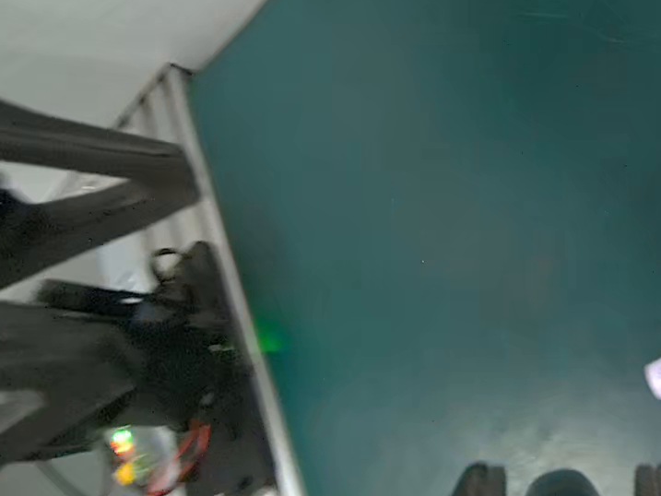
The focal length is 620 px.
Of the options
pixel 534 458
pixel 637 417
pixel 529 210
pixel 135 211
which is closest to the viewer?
pixel 135 211

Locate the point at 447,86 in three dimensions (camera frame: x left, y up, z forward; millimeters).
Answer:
(-80, 106, 434)

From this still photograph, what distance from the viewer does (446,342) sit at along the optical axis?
38.6 cm

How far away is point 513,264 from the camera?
363mm

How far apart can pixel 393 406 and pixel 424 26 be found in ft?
0.832

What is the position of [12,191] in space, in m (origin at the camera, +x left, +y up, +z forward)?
(0.076, 0.016, 0.198)

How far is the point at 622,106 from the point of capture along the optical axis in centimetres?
32.9

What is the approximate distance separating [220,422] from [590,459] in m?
0.263

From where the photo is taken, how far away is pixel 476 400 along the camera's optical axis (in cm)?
36.2

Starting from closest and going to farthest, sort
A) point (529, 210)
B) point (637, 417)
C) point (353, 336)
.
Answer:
point (637, 417) → point (529, 210) → point (353, 336)

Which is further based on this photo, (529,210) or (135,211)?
(529,210)

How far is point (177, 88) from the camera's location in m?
0.672

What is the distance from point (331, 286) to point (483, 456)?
0.163m

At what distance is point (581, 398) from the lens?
0.316 meters

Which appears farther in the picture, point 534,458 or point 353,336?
point 353,336

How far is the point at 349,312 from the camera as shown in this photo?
0.448 m

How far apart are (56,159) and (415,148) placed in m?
0.287

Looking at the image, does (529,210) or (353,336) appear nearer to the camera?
(529,210)

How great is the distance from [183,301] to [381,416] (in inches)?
7.30

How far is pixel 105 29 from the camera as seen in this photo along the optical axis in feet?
2.127

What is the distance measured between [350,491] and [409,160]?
0.196 m

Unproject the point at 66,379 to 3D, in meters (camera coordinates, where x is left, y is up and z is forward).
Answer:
(0.048, -0.023, 0.156)

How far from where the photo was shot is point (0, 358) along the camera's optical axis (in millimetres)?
152
